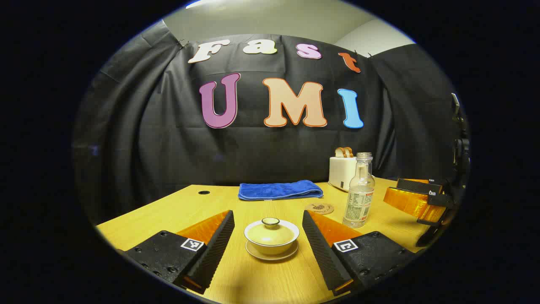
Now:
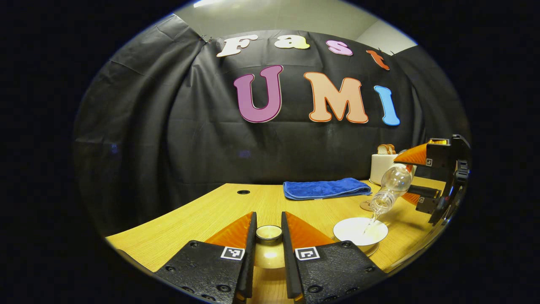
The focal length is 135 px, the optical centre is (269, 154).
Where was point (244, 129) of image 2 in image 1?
[206, 134]
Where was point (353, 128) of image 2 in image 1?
[311, 132]
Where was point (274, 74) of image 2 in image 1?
[232, 82]
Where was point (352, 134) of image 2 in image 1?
[309, 138]
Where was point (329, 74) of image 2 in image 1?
[290, 80]
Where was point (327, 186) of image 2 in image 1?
[278, 188]
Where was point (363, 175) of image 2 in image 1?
[323, 178]
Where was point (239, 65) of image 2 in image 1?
[206, 72]
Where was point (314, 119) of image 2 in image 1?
[268, 124]
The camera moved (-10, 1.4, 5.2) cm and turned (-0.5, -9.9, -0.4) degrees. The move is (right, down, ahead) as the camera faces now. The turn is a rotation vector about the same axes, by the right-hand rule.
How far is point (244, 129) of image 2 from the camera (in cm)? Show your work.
Match in image 1: (206, 134)
Lens distortion: too large to triangulate
Depth ≈ 68.5 cm
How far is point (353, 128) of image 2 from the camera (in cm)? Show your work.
Match in image 1: (311, 132)
Lens distortion: too large to triangulate
Depth ≈ 59.7 cm
